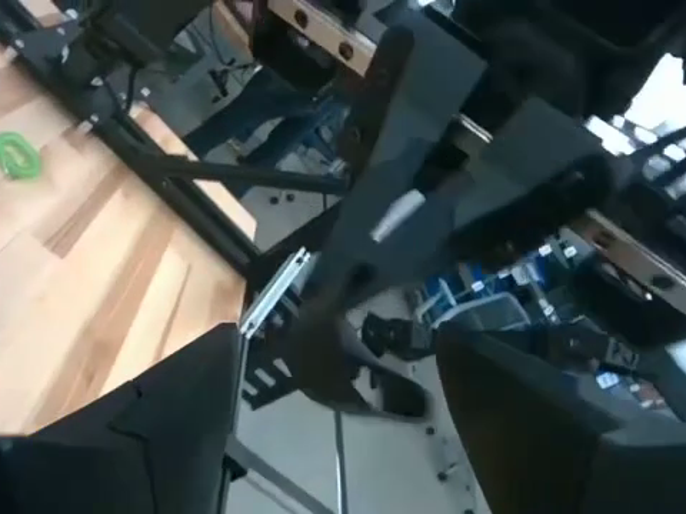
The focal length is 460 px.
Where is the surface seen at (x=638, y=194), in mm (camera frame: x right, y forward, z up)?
(90, 149, 19)

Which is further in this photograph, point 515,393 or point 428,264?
point 428,264

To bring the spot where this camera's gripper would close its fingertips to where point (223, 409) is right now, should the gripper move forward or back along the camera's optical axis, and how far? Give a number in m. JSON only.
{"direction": "back", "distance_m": 0.022}

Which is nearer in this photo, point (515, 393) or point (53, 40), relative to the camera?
point (515, 393)

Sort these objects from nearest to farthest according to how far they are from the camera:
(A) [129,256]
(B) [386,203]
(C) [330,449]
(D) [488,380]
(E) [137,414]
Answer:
(E) [137,414], (D) [488,380], (B) [386,203], (A) [129,256], (C) [330,449]

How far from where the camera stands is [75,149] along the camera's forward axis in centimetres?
51.5

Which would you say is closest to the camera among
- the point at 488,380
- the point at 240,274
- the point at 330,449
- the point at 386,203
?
the point at 488,380

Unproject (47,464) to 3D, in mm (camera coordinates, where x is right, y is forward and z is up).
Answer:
(-24, 36, -17)

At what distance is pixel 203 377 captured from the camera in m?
0.075

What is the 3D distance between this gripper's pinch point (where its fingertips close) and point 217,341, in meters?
0.032

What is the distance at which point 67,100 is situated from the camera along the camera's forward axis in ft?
1.736

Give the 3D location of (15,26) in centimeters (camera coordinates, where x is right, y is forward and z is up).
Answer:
(-38.8, 51.3, 27.4)

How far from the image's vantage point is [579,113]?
0.493 feet

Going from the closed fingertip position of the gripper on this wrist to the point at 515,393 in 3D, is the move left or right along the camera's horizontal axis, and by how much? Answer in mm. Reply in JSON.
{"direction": "right", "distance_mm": 28}

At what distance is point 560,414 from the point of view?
6.7 cm

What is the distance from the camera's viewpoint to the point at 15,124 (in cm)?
45.1

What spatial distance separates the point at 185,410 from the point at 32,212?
1.456 ft

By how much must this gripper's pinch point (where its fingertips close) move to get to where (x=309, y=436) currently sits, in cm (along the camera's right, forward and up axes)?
(-16.2, 206.4, -82.9)

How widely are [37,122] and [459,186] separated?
1.730ft

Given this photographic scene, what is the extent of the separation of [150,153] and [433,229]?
22.25 inches

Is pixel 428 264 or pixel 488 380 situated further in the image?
pixel 428 264

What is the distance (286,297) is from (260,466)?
49.84 inches

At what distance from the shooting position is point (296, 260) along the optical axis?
673mm

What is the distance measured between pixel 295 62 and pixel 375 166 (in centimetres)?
8.5

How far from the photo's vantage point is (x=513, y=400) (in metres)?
0.078

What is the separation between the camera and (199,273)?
606mm

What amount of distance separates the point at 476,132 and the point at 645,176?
0.054 m
